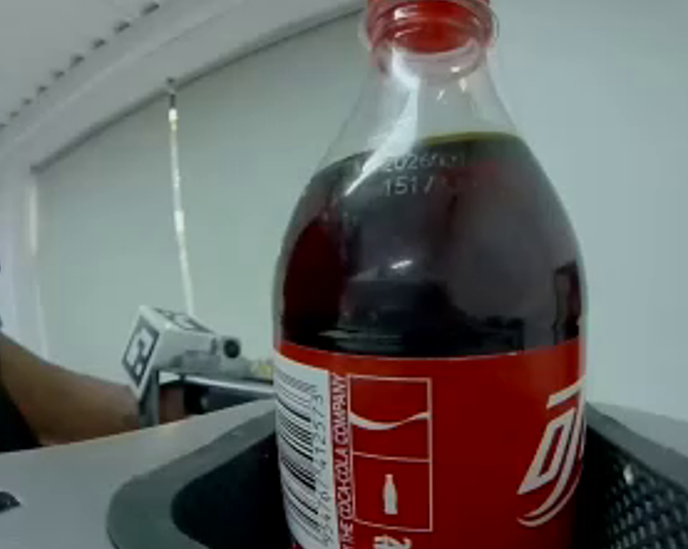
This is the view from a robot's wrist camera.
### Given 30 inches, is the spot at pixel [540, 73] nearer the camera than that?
No

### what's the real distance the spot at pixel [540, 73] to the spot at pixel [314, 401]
Close to 62.7 inches.

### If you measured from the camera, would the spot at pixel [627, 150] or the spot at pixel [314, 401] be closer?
The nearer one is the spot at pixel [314, 401].

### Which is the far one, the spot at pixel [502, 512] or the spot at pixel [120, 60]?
The spot at pixel [120, 60], it's more distant.

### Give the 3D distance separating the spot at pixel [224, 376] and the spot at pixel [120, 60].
They're about 94.8 inches apart.

